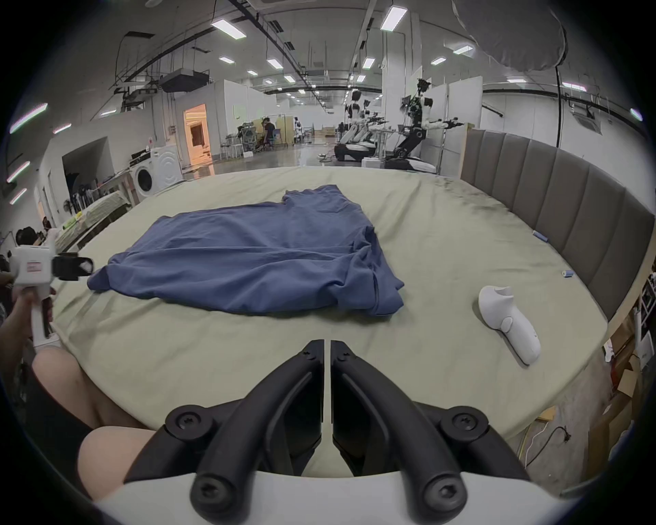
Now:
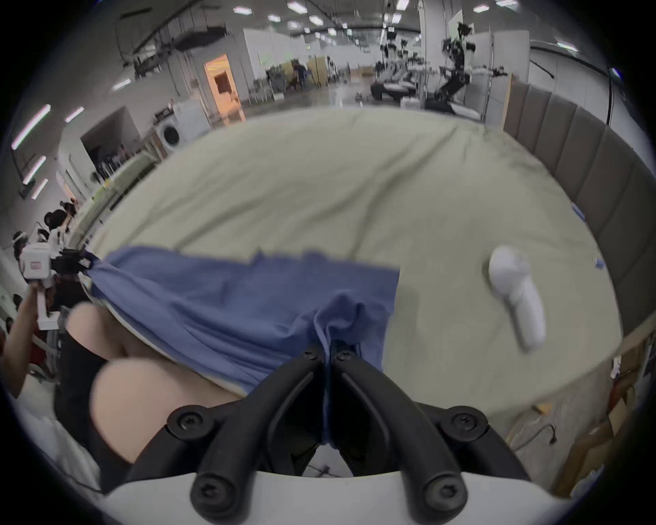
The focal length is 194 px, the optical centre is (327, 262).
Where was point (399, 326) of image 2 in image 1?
[414, 374]
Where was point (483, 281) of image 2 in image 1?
[476, 318]
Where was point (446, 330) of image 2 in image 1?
[456, 368]
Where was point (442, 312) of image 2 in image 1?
[449, 353]
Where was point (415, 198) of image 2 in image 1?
[400, 252]
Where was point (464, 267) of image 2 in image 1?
[457, 309]
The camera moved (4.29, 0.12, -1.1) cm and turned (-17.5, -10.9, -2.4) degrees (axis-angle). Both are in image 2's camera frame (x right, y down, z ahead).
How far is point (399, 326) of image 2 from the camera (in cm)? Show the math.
Same point in image 1: (414, 374)
Lens distortion: too large to triangulate
Estimated depth ≈ 18.0 cm
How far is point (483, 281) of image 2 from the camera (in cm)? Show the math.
Same point in image 1: (476, 318)
Lens distortion: too large to triangulate
Estimated depth ≈ 19.4 cm
